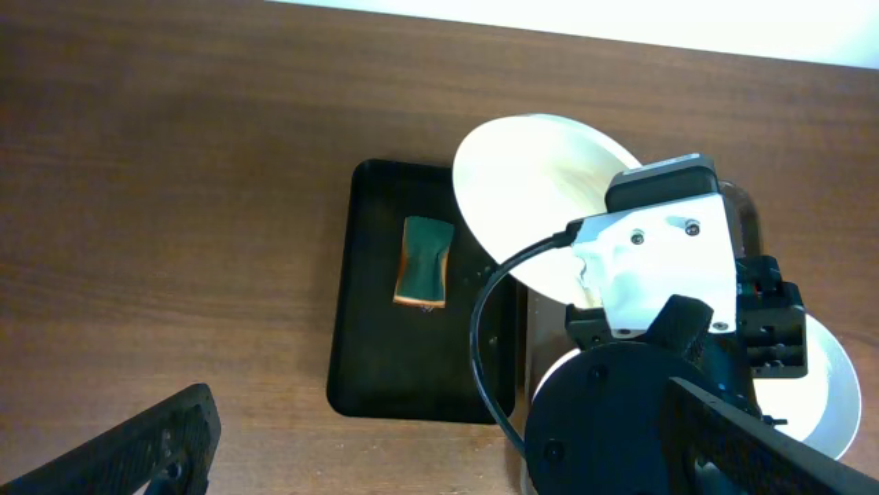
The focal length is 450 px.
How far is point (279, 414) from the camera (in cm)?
45.2
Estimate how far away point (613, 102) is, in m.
0.613
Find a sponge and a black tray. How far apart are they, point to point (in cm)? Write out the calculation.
Sponge: at (419, 290), depth ≈ 48.2 cm
Black tray: at (401, 377), depth ≈ 47.6 cm
Gap across the image ≈ 9.4 cm
Depth gap = 48.2 − 47.6 = 0.6 cm
Total distance = √(gap across the image² + depth gap²) = √(9.4² + 0.6²) = 9.4 cm
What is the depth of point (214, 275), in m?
0.480
